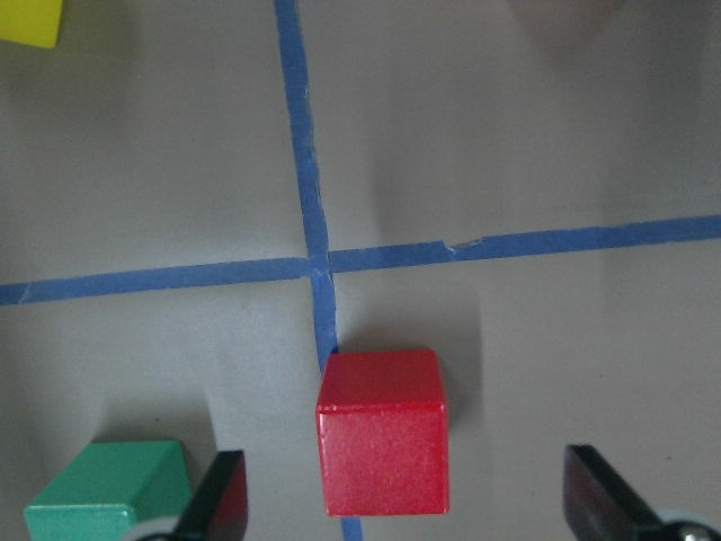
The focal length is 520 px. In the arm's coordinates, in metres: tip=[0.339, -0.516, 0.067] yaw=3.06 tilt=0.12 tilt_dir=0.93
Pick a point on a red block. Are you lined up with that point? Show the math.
Red block: at (381, 419)
Going straight down, the gripper lands at: (400, 407)
Error right in the image ≈ -0.007 m
Error up in the image ≈ -0.005 m
Image right, in the arm's axes = (cos(yaw), sin(yaw)) = (cos(3.06), sin(3.06)) = (-0.997, 0.082)
Image up, in the arm's axes = (-sin(yaw), cos(yaw)) = (-0.082, -0.997)
Move = error right * image right + error up * image up = -0.007 * (-0.997, 0.082) + (-0.005) * (-0.082, -0.997) = (0.007, 0.004) m
Target = tip + move = (0.339, -0.516) + (0.007, 0.004) = (0.346, -0.512) m
Length of the move = sqrt(0.007^2 + 0.004^2) = 0.008 m
Lined up (within 0.02 m)? 0.008 < 0.02, so yes
